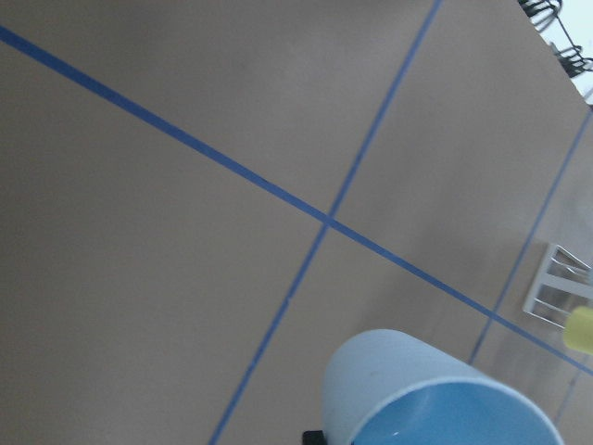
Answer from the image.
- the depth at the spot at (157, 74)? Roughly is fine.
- 38 cm
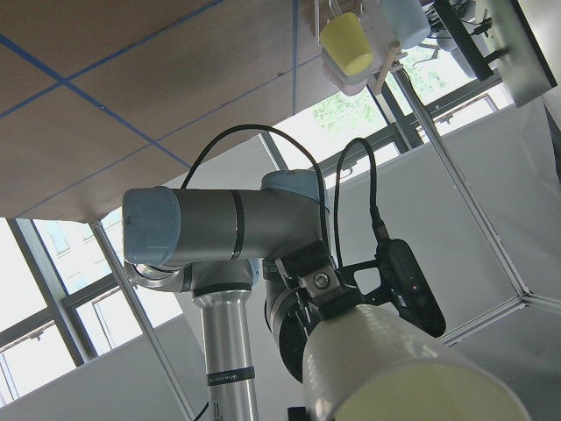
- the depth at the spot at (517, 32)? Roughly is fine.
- 92 cm
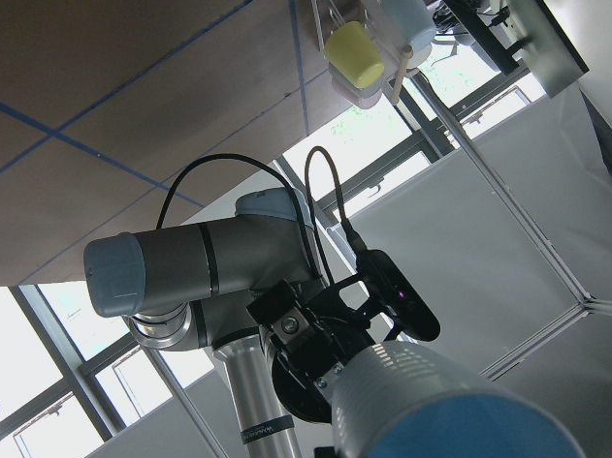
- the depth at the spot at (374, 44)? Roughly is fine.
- 75 cm
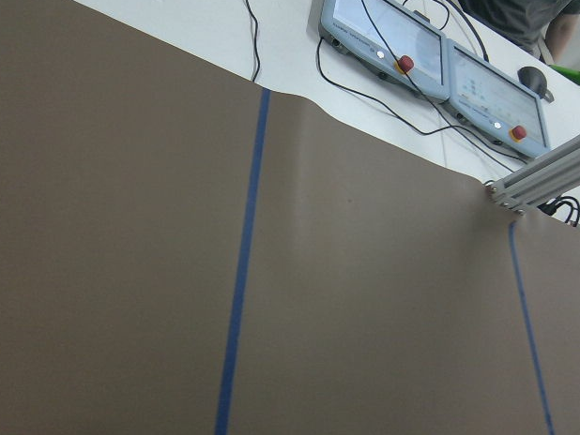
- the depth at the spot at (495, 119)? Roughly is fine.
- 80 cm
